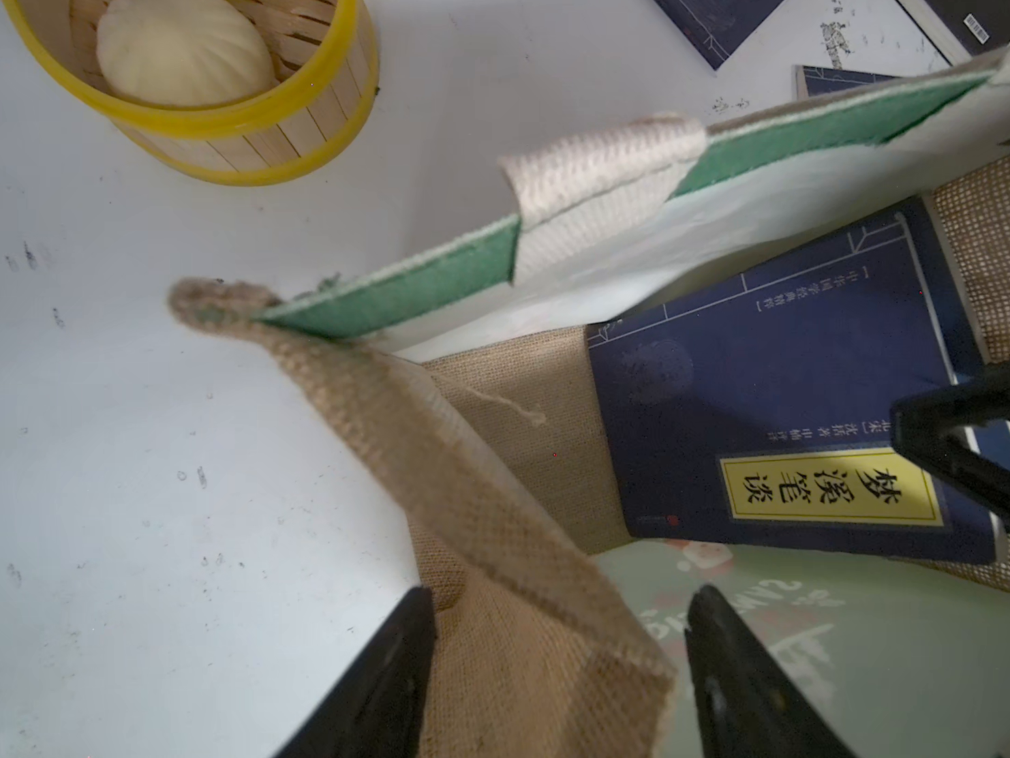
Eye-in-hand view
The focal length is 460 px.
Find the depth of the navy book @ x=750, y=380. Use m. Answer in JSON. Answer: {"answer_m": 0.233}
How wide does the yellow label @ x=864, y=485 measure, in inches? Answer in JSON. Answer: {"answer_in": 1.2}
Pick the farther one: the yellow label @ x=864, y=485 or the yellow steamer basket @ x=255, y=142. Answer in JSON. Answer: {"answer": "yellow steamer basket"}
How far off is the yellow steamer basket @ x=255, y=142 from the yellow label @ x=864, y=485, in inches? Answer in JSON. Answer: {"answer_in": 13.7}
